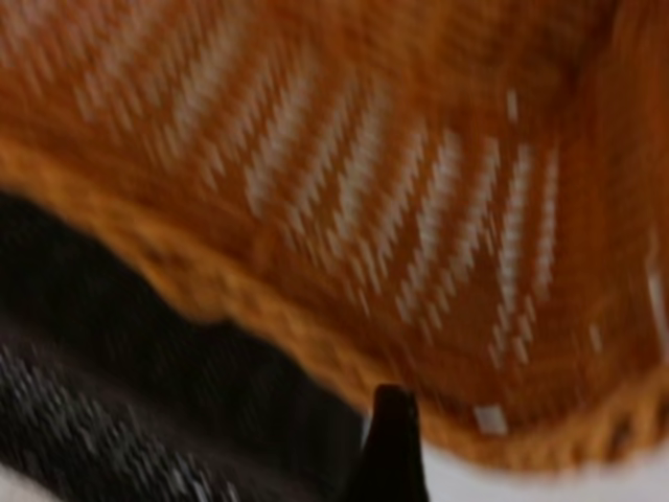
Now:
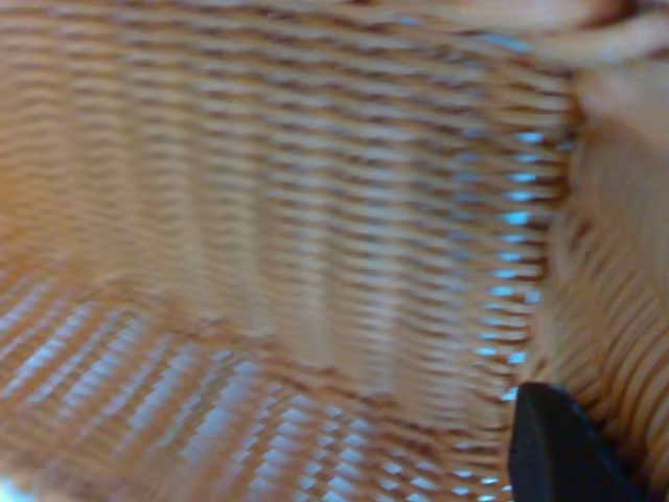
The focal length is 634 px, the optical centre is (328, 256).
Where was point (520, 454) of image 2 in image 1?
on the gripper
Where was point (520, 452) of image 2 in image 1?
on the gripper
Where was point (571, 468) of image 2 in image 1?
on the gripper
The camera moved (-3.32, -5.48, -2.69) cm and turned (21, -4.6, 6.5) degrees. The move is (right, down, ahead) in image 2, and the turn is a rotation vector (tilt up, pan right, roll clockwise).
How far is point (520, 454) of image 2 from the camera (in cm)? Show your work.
In image 1: it moves with the camera, so can't triangulate
Depth ≈ 11.8 cm
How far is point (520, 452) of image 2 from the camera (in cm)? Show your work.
In image 1: it moves with the camera, so can't triangulate
Depth ≈ 11.8 cm
